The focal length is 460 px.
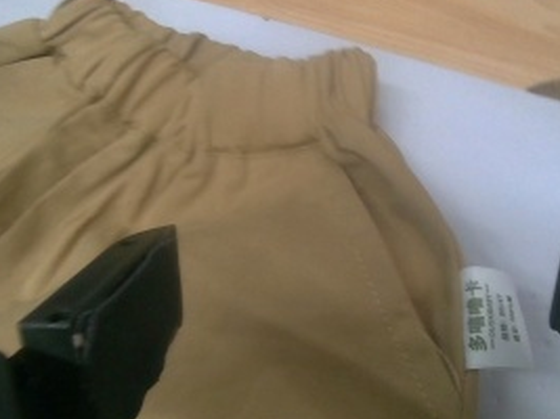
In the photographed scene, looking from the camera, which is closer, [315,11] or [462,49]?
[462,49]

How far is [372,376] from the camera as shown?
0.416ft

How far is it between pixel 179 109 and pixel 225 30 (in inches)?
3.14

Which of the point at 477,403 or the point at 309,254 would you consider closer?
the point at 477,403

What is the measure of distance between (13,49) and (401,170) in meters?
0.20

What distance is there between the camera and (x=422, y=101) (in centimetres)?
18.8

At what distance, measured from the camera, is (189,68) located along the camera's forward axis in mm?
200

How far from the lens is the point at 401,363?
0.419 feet

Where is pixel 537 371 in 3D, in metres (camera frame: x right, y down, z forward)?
(0.073, 0.046, 0.122)

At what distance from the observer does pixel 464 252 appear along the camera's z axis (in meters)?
0.15

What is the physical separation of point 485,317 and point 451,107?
0.09 metres

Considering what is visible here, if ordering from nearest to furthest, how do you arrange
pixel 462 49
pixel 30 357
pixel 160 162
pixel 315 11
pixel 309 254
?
pixel 30 357
pixel 309 254
pixel 160 162
pixel 462 49
pixel 315 11

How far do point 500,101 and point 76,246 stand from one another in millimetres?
174

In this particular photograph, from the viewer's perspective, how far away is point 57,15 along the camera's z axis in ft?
0.79

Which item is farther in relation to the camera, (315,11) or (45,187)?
(315,11)

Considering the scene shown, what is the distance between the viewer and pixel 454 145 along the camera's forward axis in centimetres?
17.2

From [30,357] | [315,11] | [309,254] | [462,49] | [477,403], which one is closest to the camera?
[30,357]

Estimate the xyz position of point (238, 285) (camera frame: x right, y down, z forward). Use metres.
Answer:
(-0.013, 0.024, 0.145)

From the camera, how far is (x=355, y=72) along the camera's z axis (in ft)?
0.57

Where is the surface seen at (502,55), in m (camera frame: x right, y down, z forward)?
(0.112, -0.078, 0.223)

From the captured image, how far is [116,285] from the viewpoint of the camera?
2.84 inches

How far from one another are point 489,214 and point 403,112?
0.191 ft

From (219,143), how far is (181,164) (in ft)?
0.06
